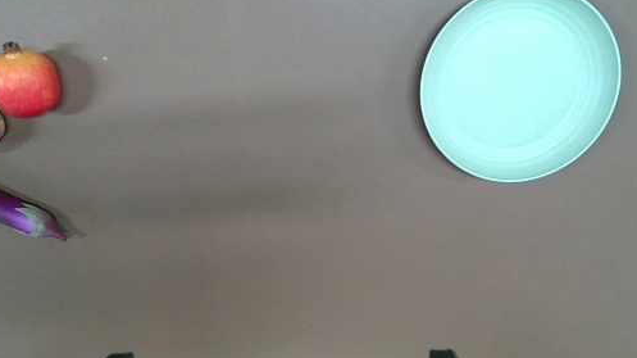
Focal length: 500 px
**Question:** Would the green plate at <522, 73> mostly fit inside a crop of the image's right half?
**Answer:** Yes

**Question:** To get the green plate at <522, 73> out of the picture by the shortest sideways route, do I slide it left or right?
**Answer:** Right

